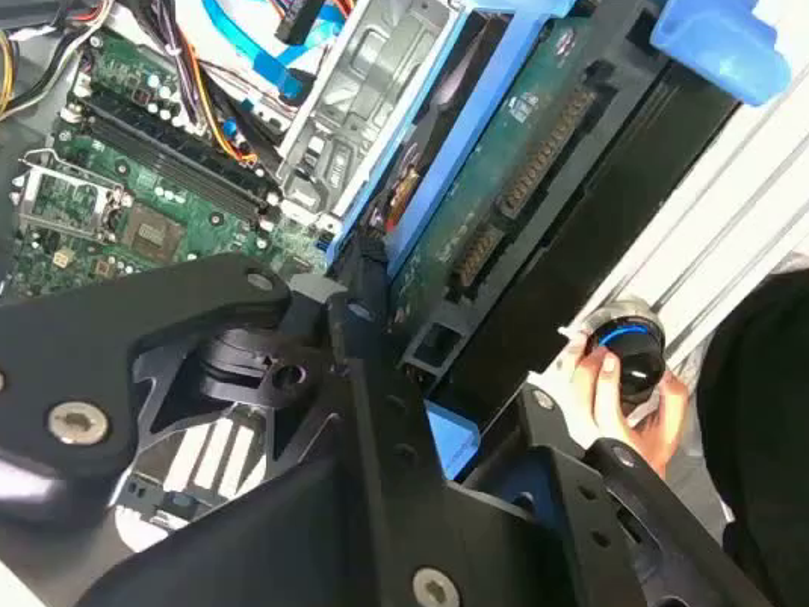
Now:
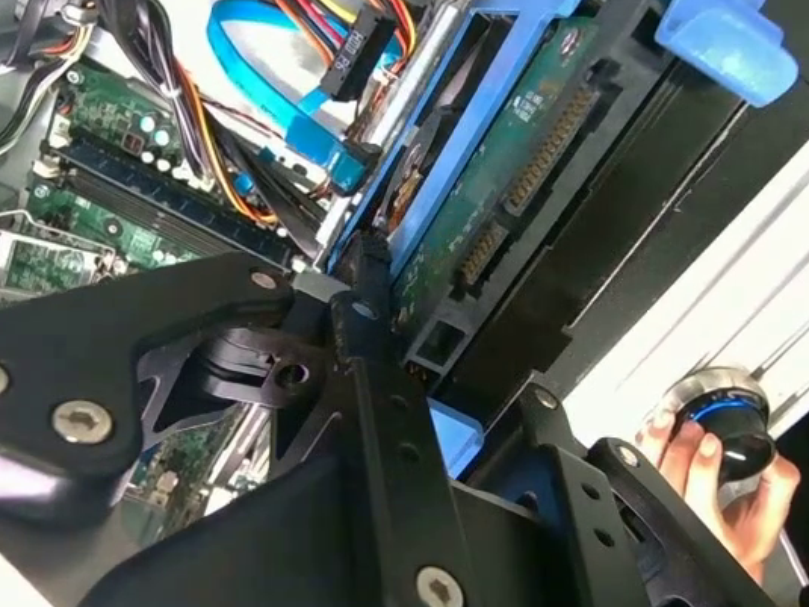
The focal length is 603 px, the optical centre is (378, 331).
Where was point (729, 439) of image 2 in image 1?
[627, 357]
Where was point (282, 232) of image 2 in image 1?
[260, 172]
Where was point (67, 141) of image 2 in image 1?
[89, 92]
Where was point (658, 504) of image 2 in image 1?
on the gripper
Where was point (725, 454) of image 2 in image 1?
[626, 371]
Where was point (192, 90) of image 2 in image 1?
[191, 51]
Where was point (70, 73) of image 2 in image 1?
[92, 38]
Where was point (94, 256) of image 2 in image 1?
[106, 191]
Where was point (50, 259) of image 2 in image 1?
[69, 194]
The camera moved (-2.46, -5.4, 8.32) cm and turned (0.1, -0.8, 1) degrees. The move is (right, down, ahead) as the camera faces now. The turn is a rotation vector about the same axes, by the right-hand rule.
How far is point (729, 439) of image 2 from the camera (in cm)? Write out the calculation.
In image 1: (627, 357)
Lens distortion: small
Corrected for the turn = (627, 357) rotated by (-0.1, 0.8, -1) degrees = (637, 354)
Shift in x = 637 - 729 = -92 px
Pixels from centre = 637 - 378 = 259 px
Depth = (focal length * move right - pixels from centre * move ahead) / shift = (603 * (-2.46) - 259 * 8.32) / (-92) = (-1483.38 - 2154.88) / (-92) = -3638.26 / (-92) = 39.5 cm
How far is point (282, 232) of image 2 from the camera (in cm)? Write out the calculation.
In image 1: (260, 172)
Lens distortion: small
Corrected for the turn = (260, 172) rotated by (-0.1, 0.8, -1) degrees = (266, 176)
Shift in y = 176 - 232 = -56 px
Pixels from centre = 176 - 331 = -155 px
Depth = (focal length * move down - pixels from centre * move ahead) / shift = (603 * (-5.4) - (-155) * 8.32) / (-56) = (-3256.2 - (-1289.6)) / (-56) = -1966.6 / (-56) = 35.1 cm
